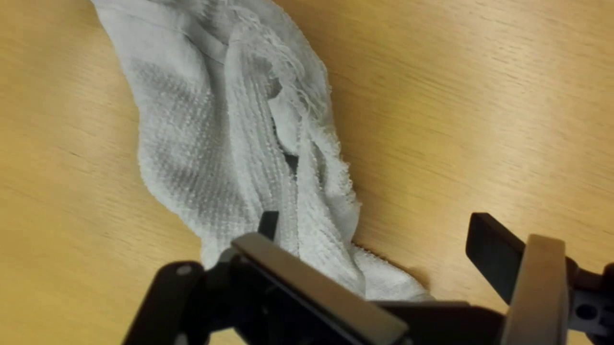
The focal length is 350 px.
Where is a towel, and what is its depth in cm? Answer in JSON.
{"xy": [187, 143], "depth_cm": 24.1}
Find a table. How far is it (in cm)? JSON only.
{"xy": [469, 115], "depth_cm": 24.5}
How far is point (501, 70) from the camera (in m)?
0.235
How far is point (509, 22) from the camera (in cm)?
22.8
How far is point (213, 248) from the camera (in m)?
0.226
